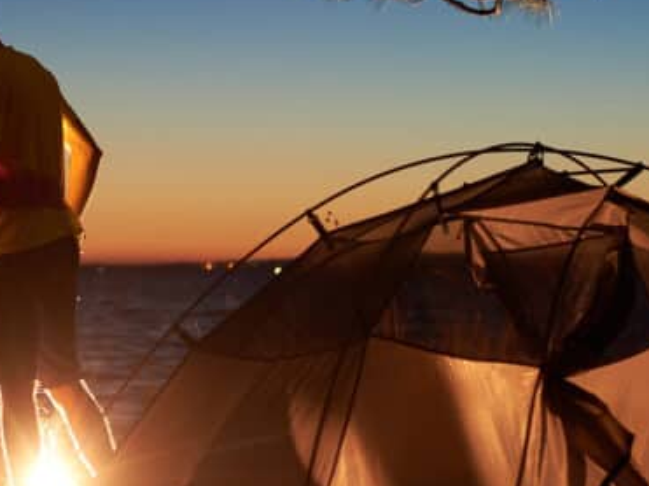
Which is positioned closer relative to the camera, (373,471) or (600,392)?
(373,471)

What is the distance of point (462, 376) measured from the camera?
4538mm

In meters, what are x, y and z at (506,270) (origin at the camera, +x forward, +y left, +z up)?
(4.77, -0.66, -0.10)

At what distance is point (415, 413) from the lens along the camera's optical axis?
445 cm

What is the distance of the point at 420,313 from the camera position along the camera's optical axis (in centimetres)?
456

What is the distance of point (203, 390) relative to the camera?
16.0 feet

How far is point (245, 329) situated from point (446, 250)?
81 cm

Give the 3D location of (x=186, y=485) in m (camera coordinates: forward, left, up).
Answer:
(4.76, 0.52, -0.91)

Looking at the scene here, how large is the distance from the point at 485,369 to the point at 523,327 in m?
0.22

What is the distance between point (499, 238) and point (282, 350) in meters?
0.94

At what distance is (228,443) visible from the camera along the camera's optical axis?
15.3 feet

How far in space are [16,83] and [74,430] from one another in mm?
1300

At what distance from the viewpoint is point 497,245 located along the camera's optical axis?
4867mm

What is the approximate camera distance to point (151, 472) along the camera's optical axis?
4.86 m

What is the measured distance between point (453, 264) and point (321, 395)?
2.52 feet

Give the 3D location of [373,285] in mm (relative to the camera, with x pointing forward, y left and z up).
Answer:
(4461, -165, -147)

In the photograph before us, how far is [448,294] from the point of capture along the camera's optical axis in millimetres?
4678

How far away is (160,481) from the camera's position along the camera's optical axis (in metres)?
4.82

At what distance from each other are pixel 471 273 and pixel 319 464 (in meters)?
1.03

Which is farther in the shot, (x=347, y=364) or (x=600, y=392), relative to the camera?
(x=600, y=392)
